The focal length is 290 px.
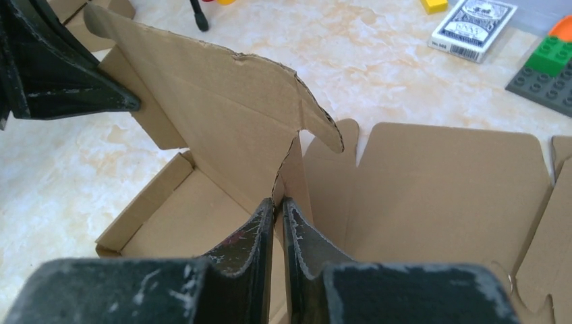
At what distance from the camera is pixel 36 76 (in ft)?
0.688

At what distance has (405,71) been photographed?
14.45 inches

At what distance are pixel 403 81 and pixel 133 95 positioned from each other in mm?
303

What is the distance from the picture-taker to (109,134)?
41.5cm

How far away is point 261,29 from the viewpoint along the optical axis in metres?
0.457

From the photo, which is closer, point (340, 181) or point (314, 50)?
point (340, 181)

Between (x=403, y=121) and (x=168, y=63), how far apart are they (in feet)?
0.846

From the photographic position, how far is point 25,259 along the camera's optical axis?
347 mm

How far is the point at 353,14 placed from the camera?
1.422 feet

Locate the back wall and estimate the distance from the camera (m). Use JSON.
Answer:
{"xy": [223, 111], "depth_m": 0.180}

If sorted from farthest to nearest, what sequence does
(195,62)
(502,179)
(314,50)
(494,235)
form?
(314,50), (502,179), (494,235), (195,62)

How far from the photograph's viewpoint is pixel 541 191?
0.271m

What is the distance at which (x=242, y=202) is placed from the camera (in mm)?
301

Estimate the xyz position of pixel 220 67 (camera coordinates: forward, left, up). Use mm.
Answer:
(149, 33, 50)

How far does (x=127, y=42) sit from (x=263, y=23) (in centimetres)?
29.7

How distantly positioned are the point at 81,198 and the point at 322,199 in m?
0.310

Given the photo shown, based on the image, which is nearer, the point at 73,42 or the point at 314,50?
the point at 73,42

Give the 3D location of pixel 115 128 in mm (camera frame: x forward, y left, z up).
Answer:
(418, 247, 51)
